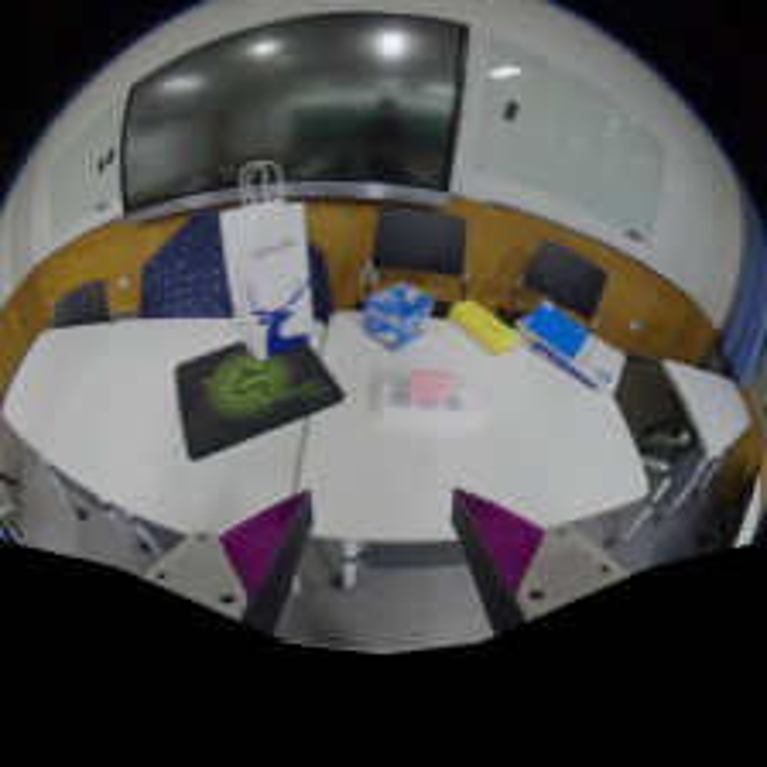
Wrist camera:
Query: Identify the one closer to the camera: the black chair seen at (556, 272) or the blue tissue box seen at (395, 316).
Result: The blue tissue box.
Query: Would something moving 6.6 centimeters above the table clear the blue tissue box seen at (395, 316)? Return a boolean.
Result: False
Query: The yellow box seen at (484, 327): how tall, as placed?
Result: 4.5 centimeters.
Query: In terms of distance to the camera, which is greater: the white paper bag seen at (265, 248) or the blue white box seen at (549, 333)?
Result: The blue white box.
